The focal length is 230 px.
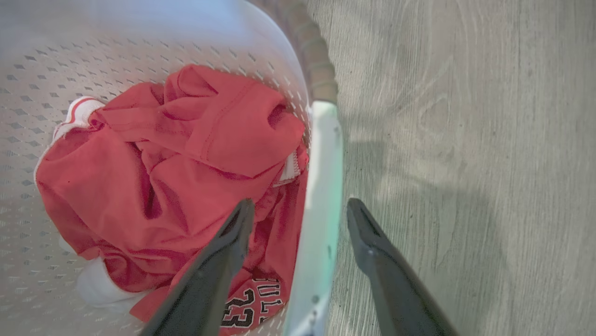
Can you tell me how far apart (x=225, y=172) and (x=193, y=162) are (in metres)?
0.03

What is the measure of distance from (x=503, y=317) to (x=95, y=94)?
1.428 ft

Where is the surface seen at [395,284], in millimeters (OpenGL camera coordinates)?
(30, -35, -68)

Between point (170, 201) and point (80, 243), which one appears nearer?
point (170, 201)

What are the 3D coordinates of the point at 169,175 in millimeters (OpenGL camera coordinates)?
(-92, -7, -168)

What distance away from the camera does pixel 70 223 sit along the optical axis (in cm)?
20.1

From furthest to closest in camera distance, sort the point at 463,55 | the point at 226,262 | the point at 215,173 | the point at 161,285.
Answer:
1. the point at 463,55
2. the point at 161,285
3. the point at 215,173
4. the point at 226,262

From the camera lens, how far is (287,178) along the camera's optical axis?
18.7 centimetres

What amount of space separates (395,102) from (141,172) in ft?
0.79

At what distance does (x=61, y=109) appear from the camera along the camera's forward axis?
20.7 cm

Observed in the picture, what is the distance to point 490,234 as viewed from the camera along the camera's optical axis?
0.671 ft

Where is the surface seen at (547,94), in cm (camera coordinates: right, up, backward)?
(24.0, 6.8, -20.4)

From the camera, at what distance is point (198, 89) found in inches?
6.58

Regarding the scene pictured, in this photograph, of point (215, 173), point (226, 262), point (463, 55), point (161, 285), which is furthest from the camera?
point (463, 55)

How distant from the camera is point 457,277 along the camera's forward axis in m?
0.21

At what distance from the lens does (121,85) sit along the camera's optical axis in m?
0.21

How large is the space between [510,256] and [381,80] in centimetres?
20.4

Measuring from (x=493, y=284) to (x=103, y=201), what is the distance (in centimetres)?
35.4

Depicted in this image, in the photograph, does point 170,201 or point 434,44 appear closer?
point 170,201

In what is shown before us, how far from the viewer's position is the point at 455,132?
0.22 meters

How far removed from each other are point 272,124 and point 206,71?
6.1 centimetres

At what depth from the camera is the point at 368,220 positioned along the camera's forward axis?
0.09m
